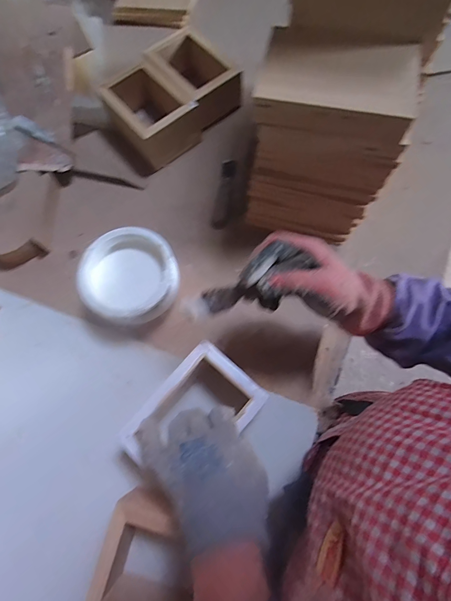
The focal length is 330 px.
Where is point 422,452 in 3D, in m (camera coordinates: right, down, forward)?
(0.131, 0.101, 0.221)

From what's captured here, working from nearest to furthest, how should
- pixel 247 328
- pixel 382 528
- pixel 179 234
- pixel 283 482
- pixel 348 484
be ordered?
pixel 382 528 < pixel 348 484 < pixel 283 482 < pixel 247 328 < pixel 179 234

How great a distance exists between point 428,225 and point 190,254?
387mm

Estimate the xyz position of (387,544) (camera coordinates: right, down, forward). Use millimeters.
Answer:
(93, 141, 191)

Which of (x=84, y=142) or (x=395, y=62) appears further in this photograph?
(x=84, y=142)

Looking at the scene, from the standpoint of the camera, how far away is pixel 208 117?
1.770 feet

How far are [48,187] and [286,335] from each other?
1.461ft

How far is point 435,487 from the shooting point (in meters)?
0.193

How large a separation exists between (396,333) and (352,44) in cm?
29.7

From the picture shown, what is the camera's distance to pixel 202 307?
34.9 centimetres

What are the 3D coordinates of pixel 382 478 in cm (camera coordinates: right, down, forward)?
(10.9, 12.4, 23.1)

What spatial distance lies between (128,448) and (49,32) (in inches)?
25.75

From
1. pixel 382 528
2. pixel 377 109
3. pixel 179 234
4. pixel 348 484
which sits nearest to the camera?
pixel 382 528

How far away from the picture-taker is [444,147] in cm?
57.7

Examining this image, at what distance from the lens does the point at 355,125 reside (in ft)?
1.027

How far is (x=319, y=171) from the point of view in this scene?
38.3 cm

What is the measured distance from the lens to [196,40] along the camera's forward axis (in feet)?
1.881

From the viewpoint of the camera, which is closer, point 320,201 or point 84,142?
point 320,201

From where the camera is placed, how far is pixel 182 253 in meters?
0.542

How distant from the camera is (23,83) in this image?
0.529 meters

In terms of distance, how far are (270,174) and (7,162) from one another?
1.373 ft

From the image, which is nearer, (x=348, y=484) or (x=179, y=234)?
(x=348, y=484)

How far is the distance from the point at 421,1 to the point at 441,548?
0.443 metres
